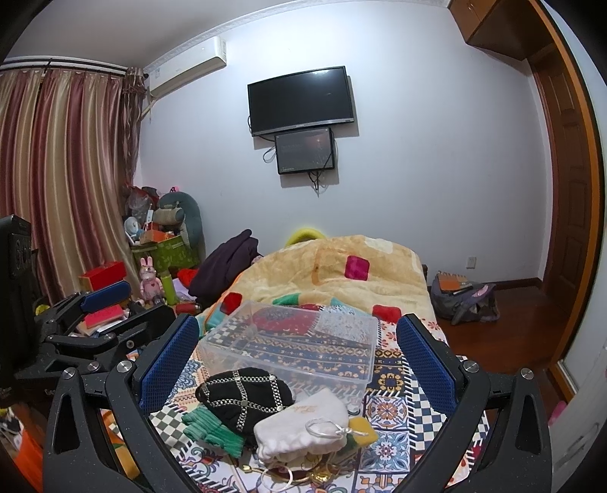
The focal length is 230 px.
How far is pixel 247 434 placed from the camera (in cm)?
19.8

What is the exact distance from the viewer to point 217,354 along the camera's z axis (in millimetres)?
311

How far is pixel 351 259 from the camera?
82.6 centimetres

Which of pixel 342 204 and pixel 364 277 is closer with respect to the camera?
pixel 364 277

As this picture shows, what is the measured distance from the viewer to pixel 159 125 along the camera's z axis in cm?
173.9

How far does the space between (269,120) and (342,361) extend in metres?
1.56

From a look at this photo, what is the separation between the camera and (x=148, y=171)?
1907 mm

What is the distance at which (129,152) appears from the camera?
1708 millimetres

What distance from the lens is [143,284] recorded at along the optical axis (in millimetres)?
1086

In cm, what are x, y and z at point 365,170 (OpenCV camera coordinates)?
(46.0, -54.6, 146.9)

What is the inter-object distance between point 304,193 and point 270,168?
0.31 m

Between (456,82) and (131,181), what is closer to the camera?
(456,82)

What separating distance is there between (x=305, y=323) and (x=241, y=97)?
5.799 ft

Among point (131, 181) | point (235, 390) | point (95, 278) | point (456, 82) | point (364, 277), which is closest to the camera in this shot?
point (235, 390)

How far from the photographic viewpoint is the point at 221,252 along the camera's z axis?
1065mm

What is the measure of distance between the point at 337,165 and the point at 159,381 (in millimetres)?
1608

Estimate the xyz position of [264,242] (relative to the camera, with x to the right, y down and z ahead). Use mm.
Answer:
(-249, -73, 1814)
